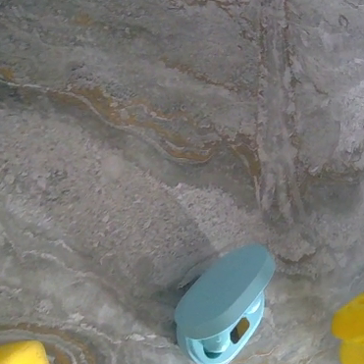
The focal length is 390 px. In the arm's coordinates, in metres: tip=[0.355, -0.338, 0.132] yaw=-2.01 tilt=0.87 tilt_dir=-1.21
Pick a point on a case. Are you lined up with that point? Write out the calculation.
Case: pixel (224, 307)
Spot straight below the gripper: (82, 314)
Error right in the picture ≈ 0.048 m
Error up in the picture ≈ 0.004 m
Picture right, in the arm's axes = (cos(yaw), sin(yaw)) = (cos(-2.01), sin(-2.01)) = (-0.425, -0.905)
Picture up, in the arm's axes = (-sin(yaw), cos(yaw)) = (0.905, -0.425)
Move = error right * picture right + error up * picture up = 0.048 * (-0.425, -0.905) + 0.004 * (0.905, -0.425) = (-0.017, -0.045) m
New position = tip + move = (0.355, -0.338) + (-0.017, -0.045) = (0.338, -0.383) m
Length of the move = sqrt((-0.017)^2 + (-0.045)^2) = 0.048 m
Lined up (within 0.02 m)? 0.048 >= 0.02, so no
